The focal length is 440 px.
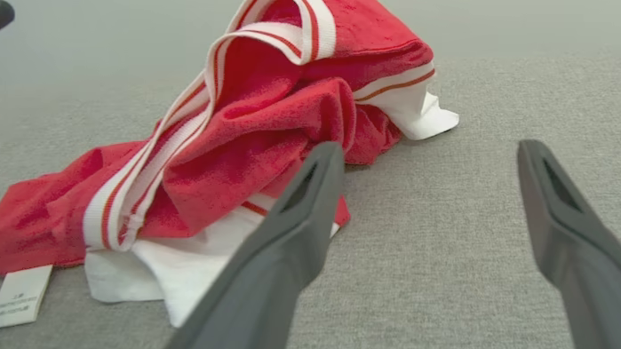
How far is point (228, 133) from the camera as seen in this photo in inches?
8.28

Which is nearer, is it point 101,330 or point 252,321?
point 252,321

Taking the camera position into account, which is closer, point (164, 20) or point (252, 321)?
point (252, 321)

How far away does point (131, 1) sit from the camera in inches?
31.90

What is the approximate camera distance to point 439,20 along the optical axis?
69.8 centimetres

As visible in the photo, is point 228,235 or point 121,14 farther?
point 121,14

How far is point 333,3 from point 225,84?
0.071 metres

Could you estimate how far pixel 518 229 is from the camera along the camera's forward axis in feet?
0.759

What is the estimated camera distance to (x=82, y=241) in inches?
10.24

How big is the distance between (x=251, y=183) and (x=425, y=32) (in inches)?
23.33

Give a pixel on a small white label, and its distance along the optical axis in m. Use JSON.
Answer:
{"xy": [18, 297], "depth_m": 0.278}

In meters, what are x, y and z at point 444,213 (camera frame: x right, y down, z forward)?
(0.078, 0.024, 0.253)

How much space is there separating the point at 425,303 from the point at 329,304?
0.048 metres

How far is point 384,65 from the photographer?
23.5 centimetres

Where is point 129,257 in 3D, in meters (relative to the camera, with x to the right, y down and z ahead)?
(-0.093, 0.042, 0.263)

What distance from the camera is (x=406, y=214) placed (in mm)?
259

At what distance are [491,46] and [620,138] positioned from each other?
48.4 cm

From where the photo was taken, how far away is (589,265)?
0.224 ft
